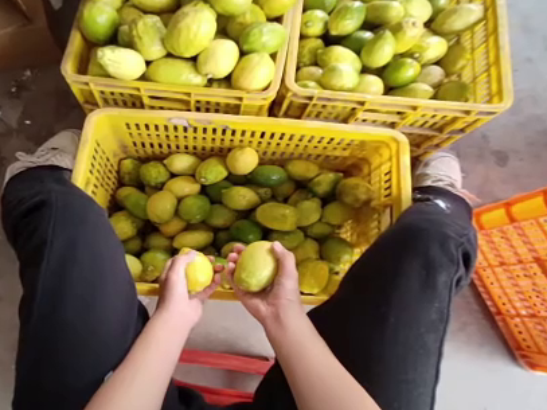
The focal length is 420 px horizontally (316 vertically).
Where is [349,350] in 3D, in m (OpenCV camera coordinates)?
(0.070, 0.188, 0.418)

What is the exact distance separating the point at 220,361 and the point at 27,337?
14.28 inches

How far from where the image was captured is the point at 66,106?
35.55 inches

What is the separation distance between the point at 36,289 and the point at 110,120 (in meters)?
0.392

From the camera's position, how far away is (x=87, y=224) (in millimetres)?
405

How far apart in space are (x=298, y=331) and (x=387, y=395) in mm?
103

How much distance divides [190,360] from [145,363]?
298mm

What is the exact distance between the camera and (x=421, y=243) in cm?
46.1

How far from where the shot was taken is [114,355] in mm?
368

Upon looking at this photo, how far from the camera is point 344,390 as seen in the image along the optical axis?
1.177 ft

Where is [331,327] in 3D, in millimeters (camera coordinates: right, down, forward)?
(58, 172, 456)

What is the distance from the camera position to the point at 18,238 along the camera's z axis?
40.8cm

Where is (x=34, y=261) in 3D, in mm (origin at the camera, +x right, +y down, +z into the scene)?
(-243, 76, 384)

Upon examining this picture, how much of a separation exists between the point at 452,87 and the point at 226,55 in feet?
1.312

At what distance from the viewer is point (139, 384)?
13.73 inches

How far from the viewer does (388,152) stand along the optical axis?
68.9 centimetres

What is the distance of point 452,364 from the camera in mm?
822

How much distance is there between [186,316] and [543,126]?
0.980 meters
